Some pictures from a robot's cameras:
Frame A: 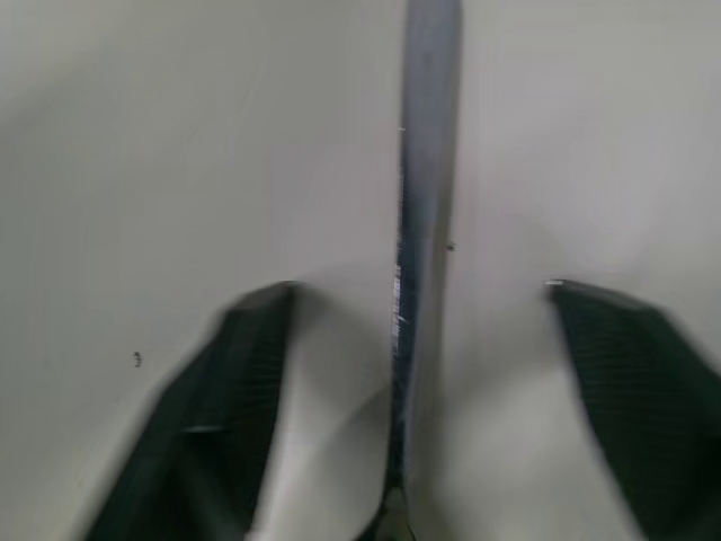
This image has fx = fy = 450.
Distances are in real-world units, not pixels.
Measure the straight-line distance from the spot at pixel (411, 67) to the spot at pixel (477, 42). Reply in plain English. Approximately 1.9 cm.
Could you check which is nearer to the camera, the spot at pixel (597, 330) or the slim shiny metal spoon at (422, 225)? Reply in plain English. That would be the spot at pixel (597, 330).
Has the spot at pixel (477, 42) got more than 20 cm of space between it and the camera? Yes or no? no
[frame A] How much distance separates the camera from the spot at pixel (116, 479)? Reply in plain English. The spot at pixel (116, 479) sits about 5.6 cm away.
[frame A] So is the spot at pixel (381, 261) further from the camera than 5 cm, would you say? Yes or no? yes
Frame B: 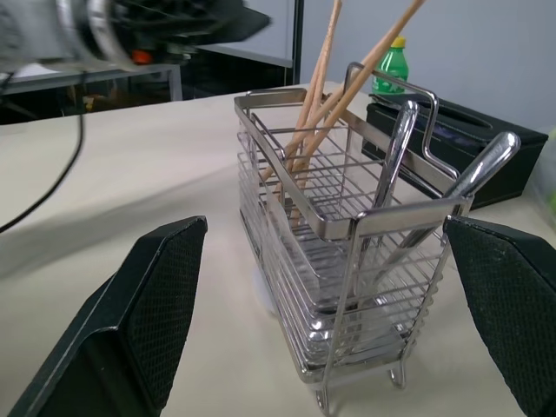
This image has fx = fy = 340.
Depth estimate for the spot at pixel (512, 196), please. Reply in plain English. That's 46.4 cm.
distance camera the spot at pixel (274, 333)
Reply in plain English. Looks like 27.1 cm.
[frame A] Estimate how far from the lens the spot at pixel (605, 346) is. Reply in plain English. That's 7.8 cm.
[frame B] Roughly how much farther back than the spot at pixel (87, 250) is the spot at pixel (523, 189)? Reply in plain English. My estimate is 13.0 cm.
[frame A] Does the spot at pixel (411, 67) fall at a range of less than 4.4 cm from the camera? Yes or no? no
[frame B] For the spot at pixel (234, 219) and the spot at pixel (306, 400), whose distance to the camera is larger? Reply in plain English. The spot at pixel (234, 219), I'd say.
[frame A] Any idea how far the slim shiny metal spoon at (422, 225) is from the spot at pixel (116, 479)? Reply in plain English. About 7.5 cm.
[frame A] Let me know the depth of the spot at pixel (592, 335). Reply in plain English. The depth is 8.2 cm.
